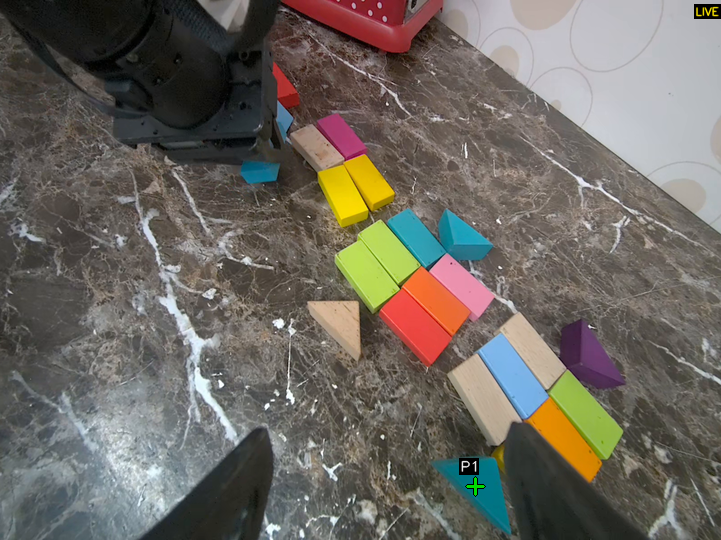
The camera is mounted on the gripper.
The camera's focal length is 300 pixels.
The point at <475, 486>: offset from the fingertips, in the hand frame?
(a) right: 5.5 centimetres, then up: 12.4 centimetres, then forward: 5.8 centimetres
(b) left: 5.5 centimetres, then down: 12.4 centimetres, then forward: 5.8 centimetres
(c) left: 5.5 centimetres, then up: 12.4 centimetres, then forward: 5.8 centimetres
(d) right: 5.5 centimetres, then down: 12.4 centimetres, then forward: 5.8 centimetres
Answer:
d
